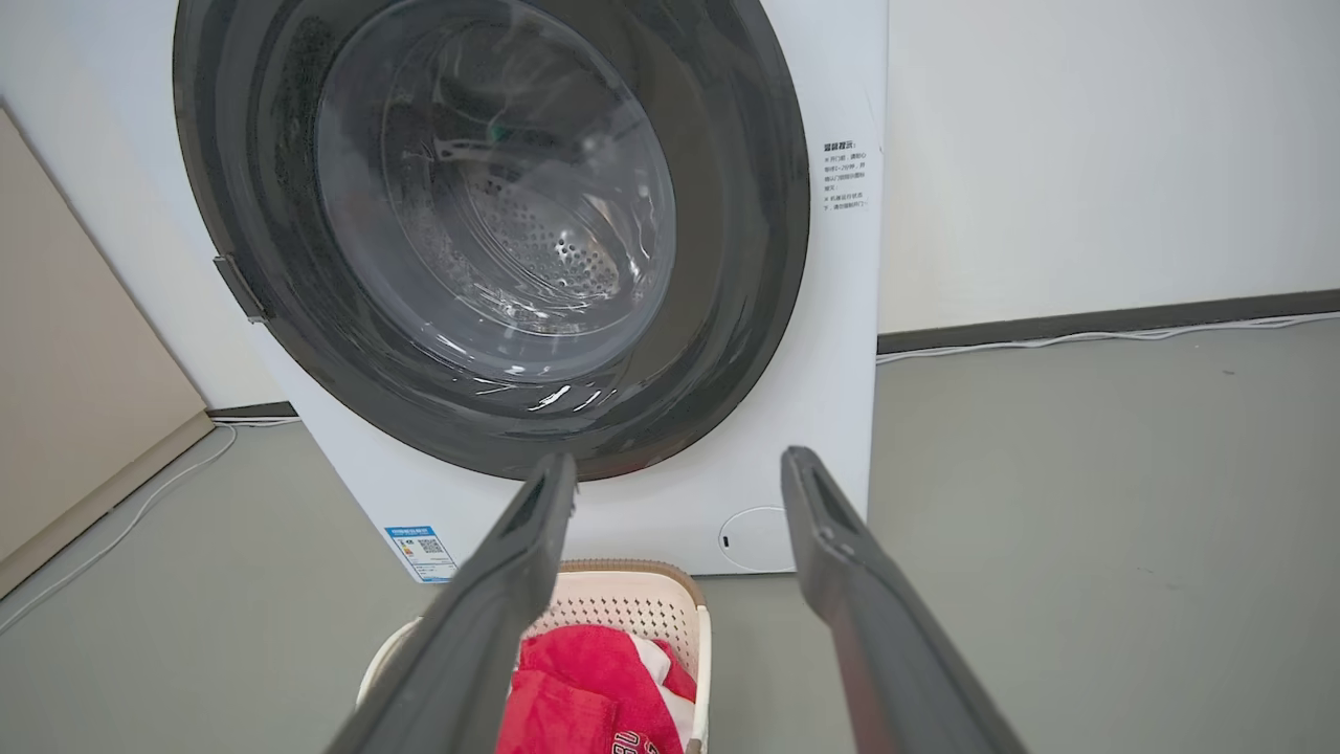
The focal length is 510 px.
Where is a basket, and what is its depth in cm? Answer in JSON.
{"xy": [630, 595], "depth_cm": 52.1}
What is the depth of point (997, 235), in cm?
82.2
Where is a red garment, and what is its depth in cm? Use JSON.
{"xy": [583, 703], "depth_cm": 45.6}
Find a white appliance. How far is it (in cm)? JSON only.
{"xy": [537, 192], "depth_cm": 42.6}
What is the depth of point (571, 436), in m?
0.49
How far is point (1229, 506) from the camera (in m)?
0.56
